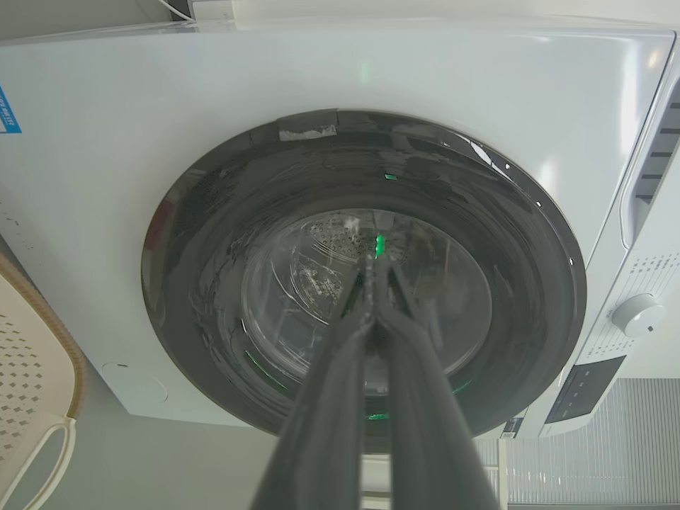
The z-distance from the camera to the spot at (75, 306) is 51.4 cm.
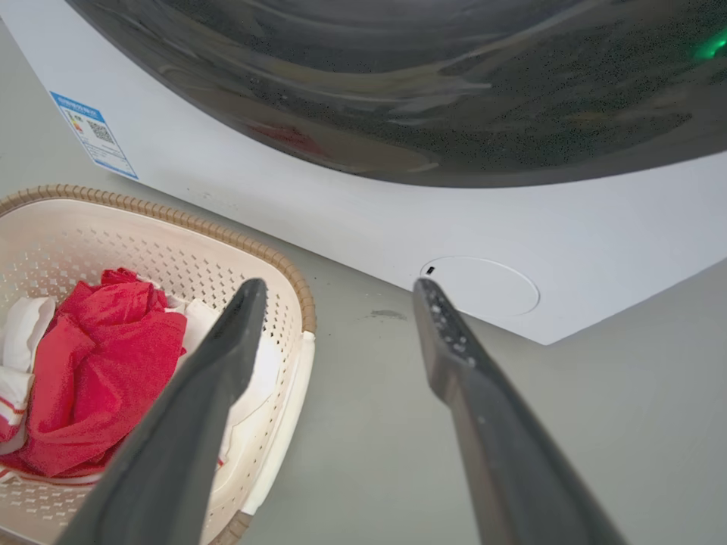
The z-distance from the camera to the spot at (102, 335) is 32.2 cm.
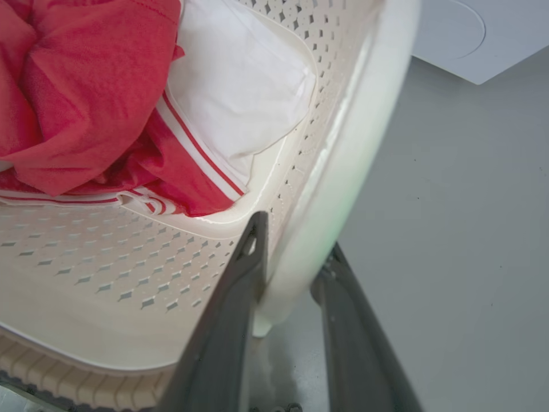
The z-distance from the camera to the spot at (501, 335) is 40.6 cm.
